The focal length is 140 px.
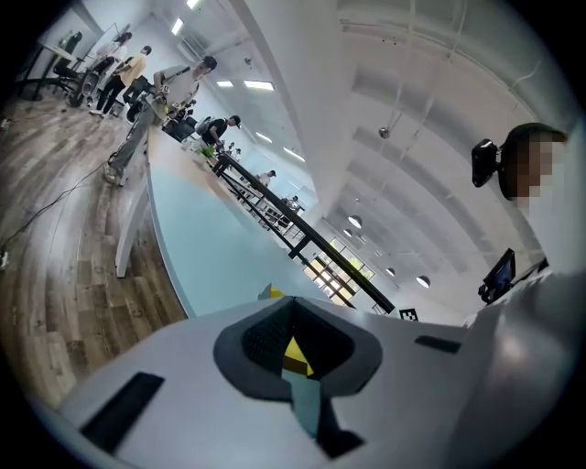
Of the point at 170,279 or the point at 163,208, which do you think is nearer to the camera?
the point at 170,279

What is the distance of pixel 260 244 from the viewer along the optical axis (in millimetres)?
774

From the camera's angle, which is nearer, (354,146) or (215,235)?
(215,235)

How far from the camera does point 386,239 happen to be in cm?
498.4

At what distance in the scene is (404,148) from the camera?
2300mm

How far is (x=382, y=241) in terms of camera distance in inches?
208.42

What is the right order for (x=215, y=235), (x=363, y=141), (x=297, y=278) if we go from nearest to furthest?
(x=215, y=235)
(x=297, y=278)
(x=363, y=141)

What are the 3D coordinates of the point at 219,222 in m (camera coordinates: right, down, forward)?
(-0.331, -0.039, 0.587)

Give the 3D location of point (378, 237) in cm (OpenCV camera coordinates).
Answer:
(368.6, 30.1, 535.6)

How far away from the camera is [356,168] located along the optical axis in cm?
393.8

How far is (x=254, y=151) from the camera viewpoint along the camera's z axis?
575.7 cm

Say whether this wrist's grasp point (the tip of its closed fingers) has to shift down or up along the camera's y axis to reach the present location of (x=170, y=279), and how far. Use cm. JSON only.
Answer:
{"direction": "down", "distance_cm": 5.0}

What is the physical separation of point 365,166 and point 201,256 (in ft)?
14.863

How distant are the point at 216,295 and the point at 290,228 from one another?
4.979 meters

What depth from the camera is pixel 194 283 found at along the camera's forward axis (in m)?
0.250

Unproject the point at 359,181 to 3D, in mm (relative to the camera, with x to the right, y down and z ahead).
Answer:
(2262, -1649, 4264)

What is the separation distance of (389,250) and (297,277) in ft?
20.137

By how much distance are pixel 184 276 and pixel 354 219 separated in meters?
4.464

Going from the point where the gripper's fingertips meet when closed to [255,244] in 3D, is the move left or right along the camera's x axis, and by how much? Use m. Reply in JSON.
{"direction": "left", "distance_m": 0.203}

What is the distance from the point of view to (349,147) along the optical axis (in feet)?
11.266

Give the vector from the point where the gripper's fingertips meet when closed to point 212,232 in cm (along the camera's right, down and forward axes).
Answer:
(-30.6, -4.8, 37.0)

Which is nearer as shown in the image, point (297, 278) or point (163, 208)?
point (163, 208)

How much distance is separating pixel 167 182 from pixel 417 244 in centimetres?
585.6

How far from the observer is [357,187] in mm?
4498

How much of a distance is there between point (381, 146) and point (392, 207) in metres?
1.992

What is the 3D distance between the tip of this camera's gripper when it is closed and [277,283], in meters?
0.466

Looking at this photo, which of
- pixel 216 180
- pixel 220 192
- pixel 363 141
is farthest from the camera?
pixel 363 141
